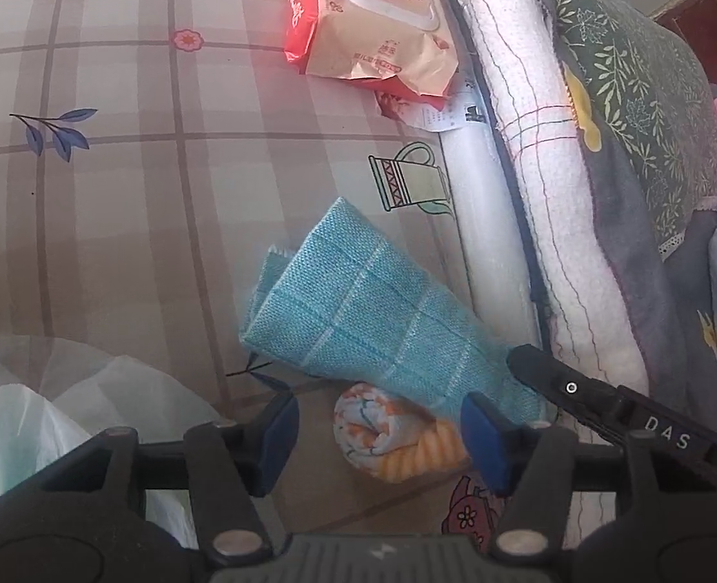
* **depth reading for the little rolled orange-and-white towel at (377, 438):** 208 mm
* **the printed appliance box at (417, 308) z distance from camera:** Can't see any printed appliance box
